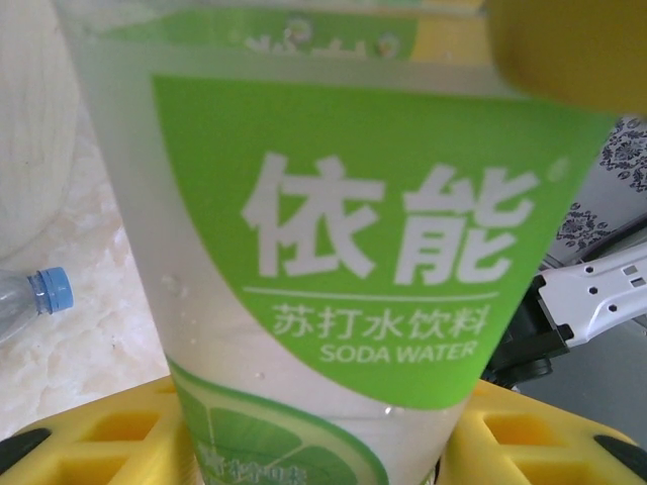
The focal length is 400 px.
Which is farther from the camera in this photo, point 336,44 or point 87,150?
point 87,150

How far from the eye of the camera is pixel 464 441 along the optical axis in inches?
2.49

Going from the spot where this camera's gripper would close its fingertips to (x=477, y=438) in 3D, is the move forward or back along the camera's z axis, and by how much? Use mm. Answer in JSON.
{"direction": "back", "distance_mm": 31}

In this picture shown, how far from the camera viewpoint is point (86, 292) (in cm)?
32.4

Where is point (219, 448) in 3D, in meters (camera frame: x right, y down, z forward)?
(-0.014, 0.030, 0.059)

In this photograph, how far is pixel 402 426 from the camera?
55 mm

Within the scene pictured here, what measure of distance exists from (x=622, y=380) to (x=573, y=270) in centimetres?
39.2

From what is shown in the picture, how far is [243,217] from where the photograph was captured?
1.67 inches

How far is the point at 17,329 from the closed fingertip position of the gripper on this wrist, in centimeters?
28.8

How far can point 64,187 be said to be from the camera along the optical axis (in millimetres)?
341

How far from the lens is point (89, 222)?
13.99 inches

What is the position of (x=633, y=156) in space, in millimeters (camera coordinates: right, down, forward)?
(435, -123, 540)

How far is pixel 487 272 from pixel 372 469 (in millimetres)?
35

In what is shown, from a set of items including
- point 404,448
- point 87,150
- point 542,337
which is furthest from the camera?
point 87,150

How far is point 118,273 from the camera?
0.344 metres

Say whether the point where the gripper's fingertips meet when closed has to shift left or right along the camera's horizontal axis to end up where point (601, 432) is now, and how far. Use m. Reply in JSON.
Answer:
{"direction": "right", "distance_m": 0.046}

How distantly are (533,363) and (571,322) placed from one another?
0.048 meters

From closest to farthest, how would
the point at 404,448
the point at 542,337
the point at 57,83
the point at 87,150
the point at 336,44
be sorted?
the point at 336,44 < the point at 404,448 < the point at 57,83 < the point at 542,337 < the point at 87,150

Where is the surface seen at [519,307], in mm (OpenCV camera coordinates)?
(178, 54, 348)

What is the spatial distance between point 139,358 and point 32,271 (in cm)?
10.9

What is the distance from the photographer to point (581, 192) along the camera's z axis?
0.598 m

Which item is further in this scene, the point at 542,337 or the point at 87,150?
the point at 87,150

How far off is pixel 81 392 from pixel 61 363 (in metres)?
0.027

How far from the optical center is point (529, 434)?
2.72 inches

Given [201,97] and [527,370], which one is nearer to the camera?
[201,97]

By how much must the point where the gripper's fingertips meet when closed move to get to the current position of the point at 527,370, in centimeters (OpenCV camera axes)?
(18.4, 7.5, 25.3)
